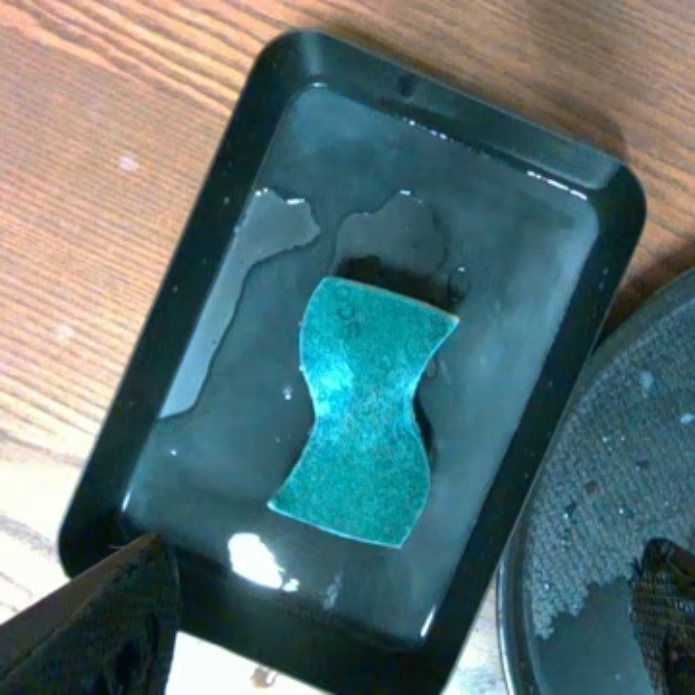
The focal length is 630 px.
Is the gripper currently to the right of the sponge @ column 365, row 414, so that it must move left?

yes

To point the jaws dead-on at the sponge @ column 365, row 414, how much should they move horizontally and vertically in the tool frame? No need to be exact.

The sideways and vertical offset from the gripper's axis to the sponge @ column 365, row 414 is 2 cm left and 8 cm down.

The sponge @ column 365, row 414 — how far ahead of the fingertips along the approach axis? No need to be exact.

The remaining forward travel before the fingers are even with the sponge @ column 365, row 414 is 18 cm.

